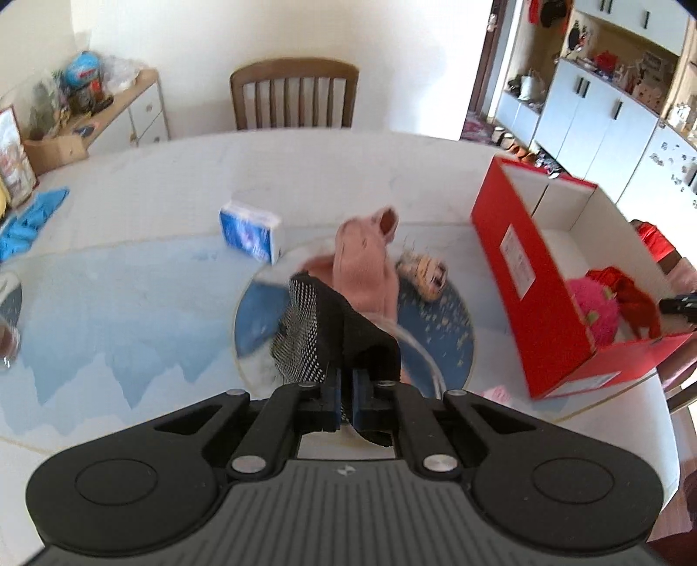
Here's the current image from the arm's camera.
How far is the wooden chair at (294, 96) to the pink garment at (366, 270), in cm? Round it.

Around 105 cm.

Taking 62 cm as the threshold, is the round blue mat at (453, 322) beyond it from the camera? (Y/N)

N.

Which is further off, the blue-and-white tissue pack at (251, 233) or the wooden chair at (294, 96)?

The wooden chair.

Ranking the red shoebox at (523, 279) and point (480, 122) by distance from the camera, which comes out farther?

Point (480, 122).

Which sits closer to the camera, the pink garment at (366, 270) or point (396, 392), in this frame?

Point (396, 392).

